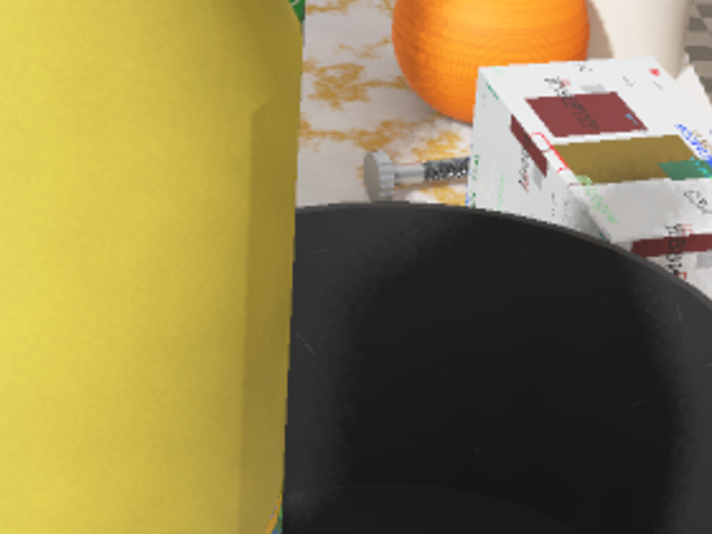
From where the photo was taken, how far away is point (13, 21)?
241 mm

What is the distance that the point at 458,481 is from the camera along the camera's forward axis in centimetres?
56.3

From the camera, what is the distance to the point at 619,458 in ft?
1.741

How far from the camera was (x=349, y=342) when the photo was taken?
0.539 meters
